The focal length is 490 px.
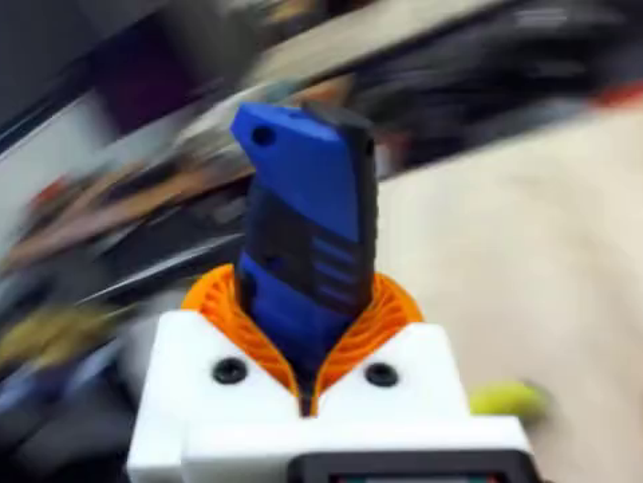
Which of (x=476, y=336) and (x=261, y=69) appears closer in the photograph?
(x=476, y=336)

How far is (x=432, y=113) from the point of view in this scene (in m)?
2.423

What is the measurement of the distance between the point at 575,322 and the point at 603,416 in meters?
0.112

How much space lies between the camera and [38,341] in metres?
1.499

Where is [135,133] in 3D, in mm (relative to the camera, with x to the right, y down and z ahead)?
(-764, -444, 1971)

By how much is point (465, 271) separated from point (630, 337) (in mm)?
206

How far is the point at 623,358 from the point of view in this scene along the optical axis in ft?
1.591

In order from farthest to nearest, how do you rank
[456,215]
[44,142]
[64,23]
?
[64,23], [44,142], [456,215]

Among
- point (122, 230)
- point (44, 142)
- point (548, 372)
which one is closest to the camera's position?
point (548, 372)

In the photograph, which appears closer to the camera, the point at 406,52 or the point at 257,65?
the point at 406,52

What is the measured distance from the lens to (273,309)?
0.162m

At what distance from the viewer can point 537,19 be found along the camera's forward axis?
2.277 m

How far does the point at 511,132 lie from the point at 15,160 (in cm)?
192.8

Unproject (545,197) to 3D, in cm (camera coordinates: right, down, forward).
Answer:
(31.5, -6.2, 71.0)

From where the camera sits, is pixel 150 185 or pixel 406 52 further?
pixel 406 52

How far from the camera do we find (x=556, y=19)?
2.247 meters

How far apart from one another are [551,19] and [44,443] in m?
2.499

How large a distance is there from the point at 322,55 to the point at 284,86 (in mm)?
438

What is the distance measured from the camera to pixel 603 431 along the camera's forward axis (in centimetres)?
44.2

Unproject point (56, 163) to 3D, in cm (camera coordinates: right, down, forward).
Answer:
(-121.3, -36.0, 217.8)

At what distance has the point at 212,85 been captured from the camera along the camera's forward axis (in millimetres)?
1986

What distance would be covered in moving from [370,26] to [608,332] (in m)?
1.878

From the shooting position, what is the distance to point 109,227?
1.554 m
